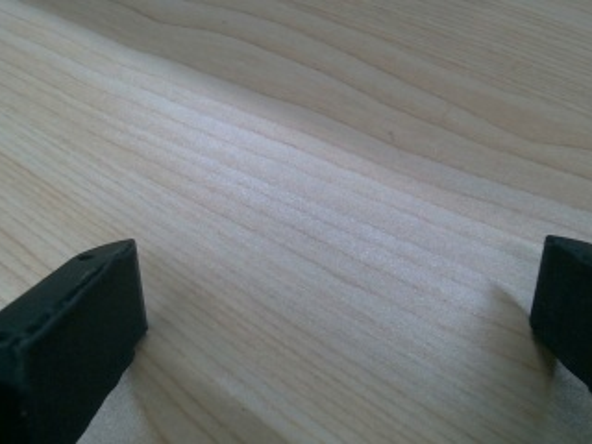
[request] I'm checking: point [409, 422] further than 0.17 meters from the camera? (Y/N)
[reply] N
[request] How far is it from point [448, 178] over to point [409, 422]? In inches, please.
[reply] Around 2.6 inches.
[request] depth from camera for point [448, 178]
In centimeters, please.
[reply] It's roughly 11.6 centimeters from the lens.
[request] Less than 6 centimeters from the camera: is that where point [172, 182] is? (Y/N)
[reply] N
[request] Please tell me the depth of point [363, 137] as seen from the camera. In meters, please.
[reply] 0.123 meters, roughly.
